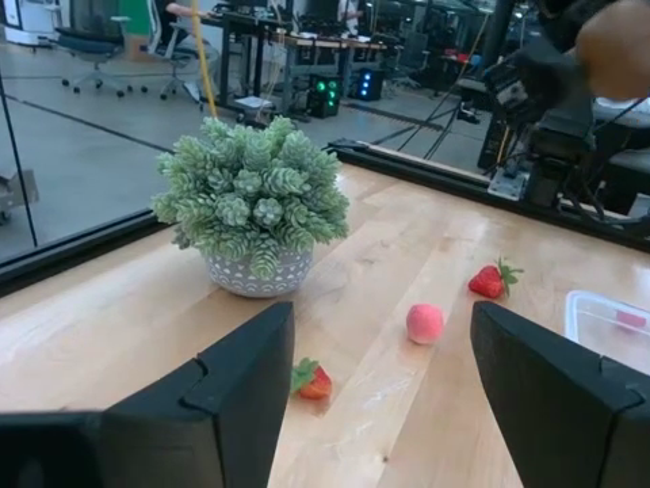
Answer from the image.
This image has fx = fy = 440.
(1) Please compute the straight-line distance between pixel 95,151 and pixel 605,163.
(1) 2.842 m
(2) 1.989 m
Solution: (1)
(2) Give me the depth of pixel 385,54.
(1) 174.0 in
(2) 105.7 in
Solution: (1)
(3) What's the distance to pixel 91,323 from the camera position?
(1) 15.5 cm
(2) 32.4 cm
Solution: (2)
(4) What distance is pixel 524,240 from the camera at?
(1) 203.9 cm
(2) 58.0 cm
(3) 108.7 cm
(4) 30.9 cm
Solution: (2)
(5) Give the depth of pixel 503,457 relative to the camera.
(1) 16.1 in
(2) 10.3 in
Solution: (2)
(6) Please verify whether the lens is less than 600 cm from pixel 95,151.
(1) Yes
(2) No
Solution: (1)
